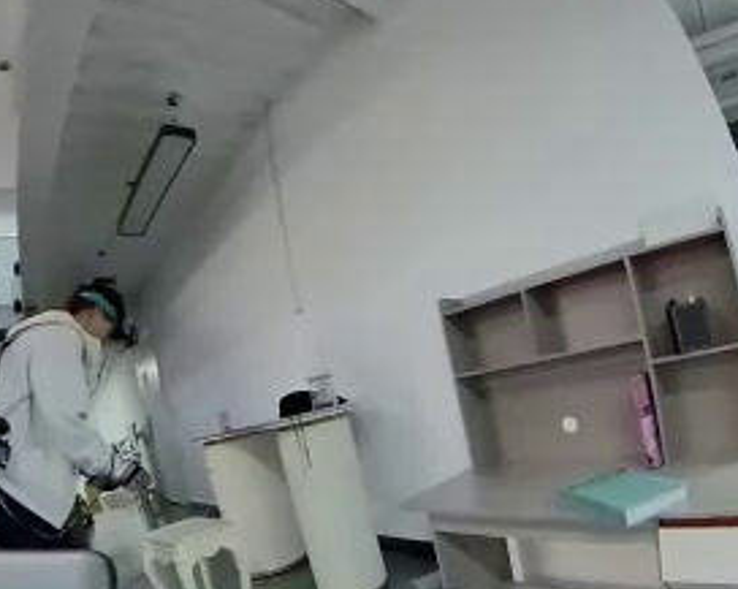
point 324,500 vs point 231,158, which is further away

point 231,158

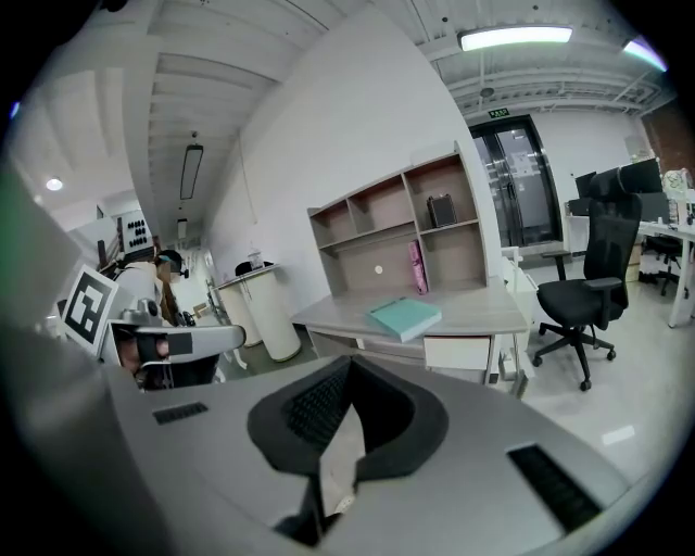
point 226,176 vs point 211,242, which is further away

point 211,242

